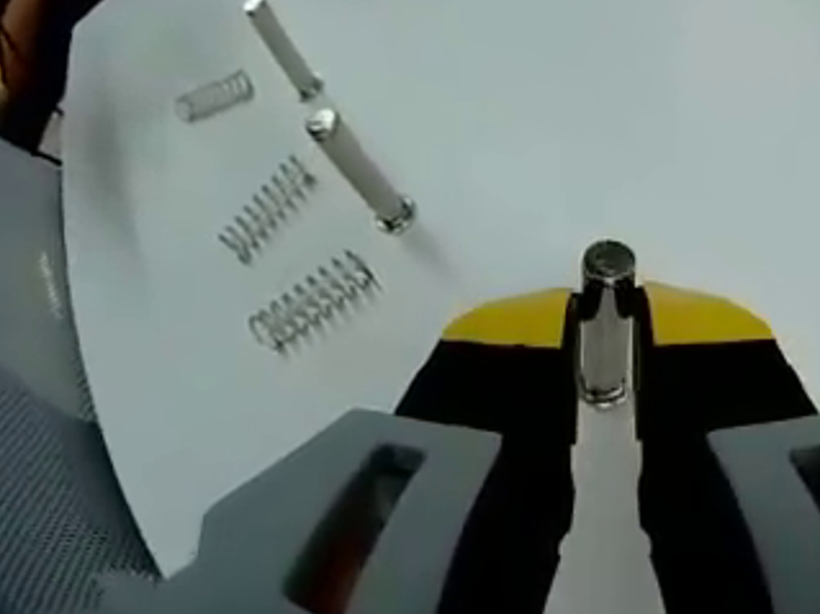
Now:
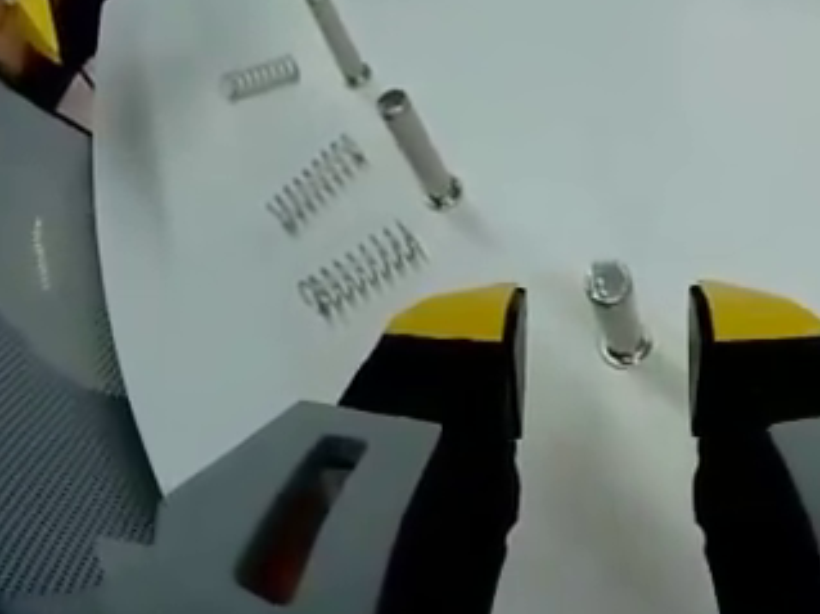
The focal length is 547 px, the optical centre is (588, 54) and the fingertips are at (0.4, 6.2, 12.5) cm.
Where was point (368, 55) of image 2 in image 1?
[322, 66]
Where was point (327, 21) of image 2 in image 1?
[272, 35]
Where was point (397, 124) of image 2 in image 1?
[330, 147]
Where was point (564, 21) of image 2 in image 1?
[525, 16]
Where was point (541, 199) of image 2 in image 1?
[499, 214]
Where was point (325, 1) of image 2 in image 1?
[267, 14]
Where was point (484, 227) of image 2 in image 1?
[440, 249]
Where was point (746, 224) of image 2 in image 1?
[726, 226]
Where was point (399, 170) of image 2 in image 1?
[347, 193]
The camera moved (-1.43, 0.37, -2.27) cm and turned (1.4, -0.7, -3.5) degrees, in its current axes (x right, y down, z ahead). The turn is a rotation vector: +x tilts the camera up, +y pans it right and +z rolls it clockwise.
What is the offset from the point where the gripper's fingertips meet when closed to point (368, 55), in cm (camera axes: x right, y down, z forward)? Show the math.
Same point in image 1: (322, 66)
Lens distortion: too large to triangulate
Depth by eye: about 29.4 cm
Right of the camera: about -12.5 cm
Down from the camera: about 0.0 cm
From the fingertips = (right, down, depth) - fingertips = (-12.5, 0.0, 29.4) - (0.4, 6.2, 12.5) = (-12.9, -6.2, 16.9) cm
Between the fingers? no
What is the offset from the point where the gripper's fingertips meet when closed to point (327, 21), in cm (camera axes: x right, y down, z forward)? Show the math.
Same point in image 1: (272, 35)
Lens distortion: too large to triangulate
Depth by eye: about 24.7 cm
Right of the camera: about -12.8 cm
Down from the camera: about -1.6 cm
From the fingertips = (right, down, depth) - fingertips = (-12.8, -1.6, 24.7) - (0.4, 6.2, 12.5) = (-13.2, -7.8, 12.2) cm
Between the fingers? no
